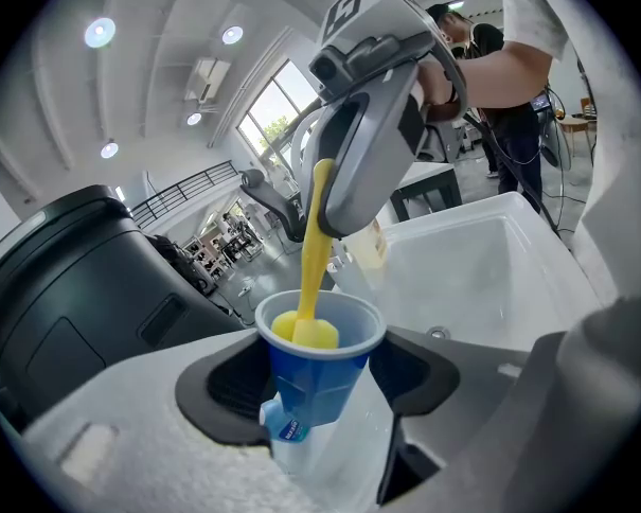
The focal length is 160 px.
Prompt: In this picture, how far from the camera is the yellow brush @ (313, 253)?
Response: 3.1 inches

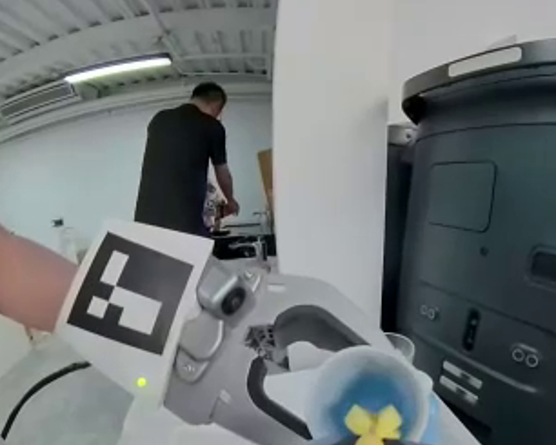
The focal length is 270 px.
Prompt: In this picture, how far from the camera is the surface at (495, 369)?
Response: 12.8 inches

